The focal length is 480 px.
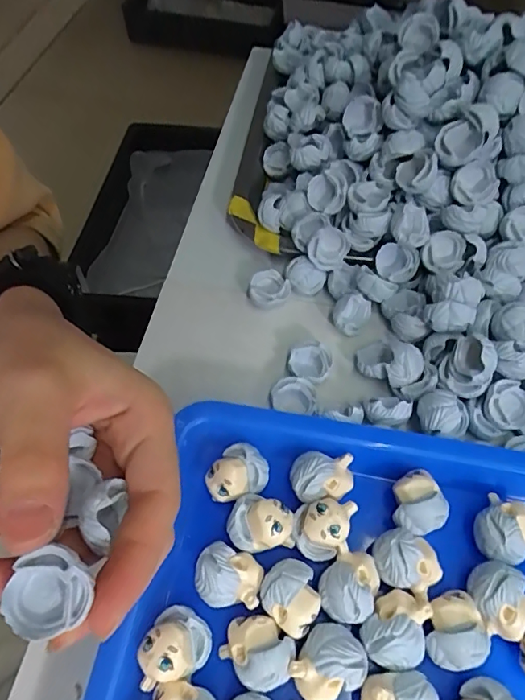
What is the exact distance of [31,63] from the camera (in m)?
1.653

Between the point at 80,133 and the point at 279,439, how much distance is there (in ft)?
5.737

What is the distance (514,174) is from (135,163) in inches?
30.97

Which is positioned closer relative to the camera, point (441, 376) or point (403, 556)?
point (403, 556)

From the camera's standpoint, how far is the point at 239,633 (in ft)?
0.615

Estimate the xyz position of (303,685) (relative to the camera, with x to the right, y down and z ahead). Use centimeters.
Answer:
(1.5, 12.6, 18.2)

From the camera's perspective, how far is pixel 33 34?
164.2 cm

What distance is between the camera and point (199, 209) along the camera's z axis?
1.086 feet

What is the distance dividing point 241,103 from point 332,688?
1.241ft

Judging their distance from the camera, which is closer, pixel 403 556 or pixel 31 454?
pixel 31 454

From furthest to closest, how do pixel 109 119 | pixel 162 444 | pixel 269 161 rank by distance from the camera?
1. pixel 109 119
2. pixel 269 161
3. pixel 162 444

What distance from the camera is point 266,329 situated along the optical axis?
28.5 cm

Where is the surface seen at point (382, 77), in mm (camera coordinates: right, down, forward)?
(74, -169, 301)

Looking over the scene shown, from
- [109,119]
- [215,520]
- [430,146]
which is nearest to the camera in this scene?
[215,520]

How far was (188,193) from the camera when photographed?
891 millimetres

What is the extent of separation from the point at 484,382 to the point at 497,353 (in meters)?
0.015

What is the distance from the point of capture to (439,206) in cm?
27.5

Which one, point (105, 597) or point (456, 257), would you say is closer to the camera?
point (105, 597)

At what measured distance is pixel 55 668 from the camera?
19.9 centimetres

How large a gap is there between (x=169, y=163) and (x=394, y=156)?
2.321 feet

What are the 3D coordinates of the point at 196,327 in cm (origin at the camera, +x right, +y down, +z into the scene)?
(-3.9, -1.3, 28.4)

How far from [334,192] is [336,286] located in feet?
0.175

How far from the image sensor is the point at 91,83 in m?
1.643
